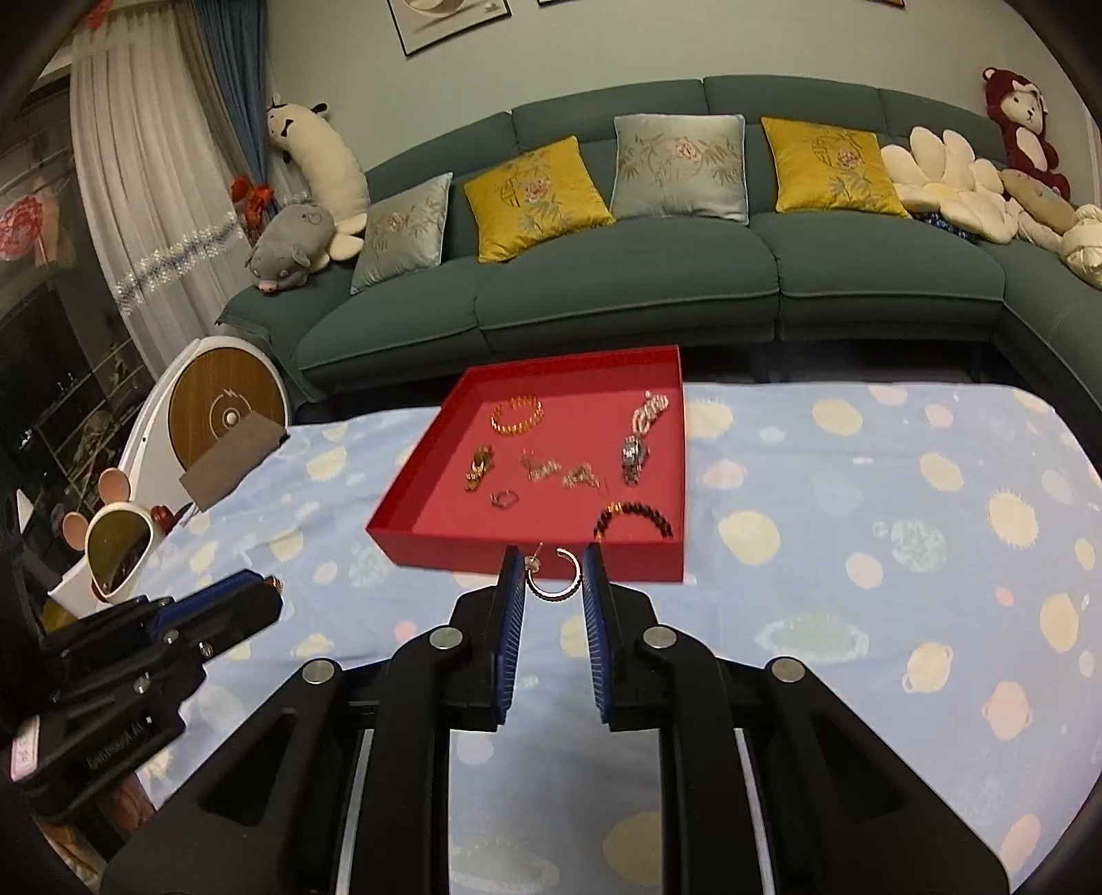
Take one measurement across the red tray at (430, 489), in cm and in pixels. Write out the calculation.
Real size ≈ 24.5 cm
Edges: (409, 458), (685, 464)
Size in pixels = √((685 - 409)² + (464 - 458)²) = 276 px
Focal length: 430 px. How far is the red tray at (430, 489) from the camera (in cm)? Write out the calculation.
Depth = focal length × real size / size in pixels = 430 × 24.5 / 276 = 38.2 cm
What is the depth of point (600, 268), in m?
0.88
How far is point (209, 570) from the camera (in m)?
0.38
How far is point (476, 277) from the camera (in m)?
1.06
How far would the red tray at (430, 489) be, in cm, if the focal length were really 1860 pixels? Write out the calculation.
Depth = focal length × real size / size in pixels = 1860 × 24.5 / 276 = 165.1 cm
